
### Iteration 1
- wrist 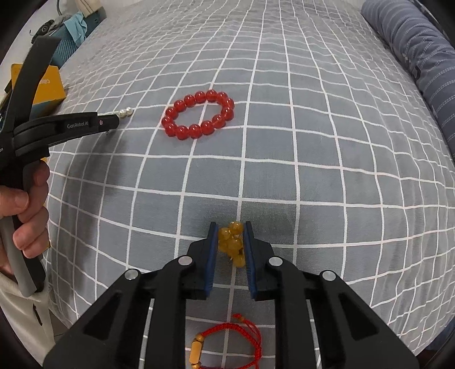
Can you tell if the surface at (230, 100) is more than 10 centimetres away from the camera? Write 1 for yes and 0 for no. 1

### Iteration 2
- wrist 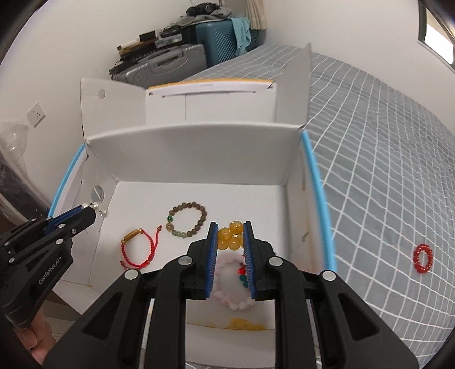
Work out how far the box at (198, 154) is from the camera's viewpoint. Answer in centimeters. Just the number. 23.6
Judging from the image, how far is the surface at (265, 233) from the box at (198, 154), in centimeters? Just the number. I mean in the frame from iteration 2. 14.6

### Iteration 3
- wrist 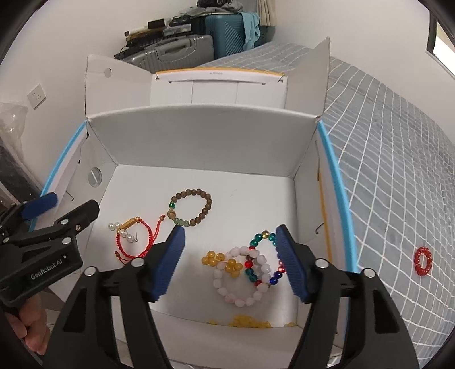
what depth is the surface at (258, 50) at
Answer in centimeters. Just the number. 75.9
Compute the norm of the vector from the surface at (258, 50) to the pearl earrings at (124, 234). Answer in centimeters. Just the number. 103.1
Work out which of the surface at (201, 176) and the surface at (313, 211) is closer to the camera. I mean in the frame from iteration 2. surface at (313, 211)
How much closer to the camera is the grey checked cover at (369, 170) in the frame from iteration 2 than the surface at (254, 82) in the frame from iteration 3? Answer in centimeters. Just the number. 6.1

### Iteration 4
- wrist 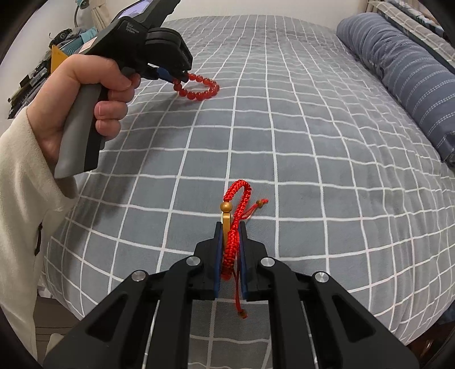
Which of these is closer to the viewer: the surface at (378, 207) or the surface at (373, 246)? surface at (373, 246)
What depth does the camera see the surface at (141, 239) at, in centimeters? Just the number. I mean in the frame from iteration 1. 14.0
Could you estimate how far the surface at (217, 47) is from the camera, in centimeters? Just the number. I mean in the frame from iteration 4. 43.8
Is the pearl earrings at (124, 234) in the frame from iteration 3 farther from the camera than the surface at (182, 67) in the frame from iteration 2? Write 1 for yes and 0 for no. 0
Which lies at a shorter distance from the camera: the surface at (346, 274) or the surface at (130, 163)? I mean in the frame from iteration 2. surface at (346, 274)
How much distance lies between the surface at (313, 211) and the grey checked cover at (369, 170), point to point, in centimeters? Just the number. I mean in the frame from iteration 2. 28.7
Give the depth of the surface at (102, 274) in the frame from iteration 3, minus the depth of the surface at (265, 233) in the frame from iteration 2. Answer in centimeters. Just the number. -18.0
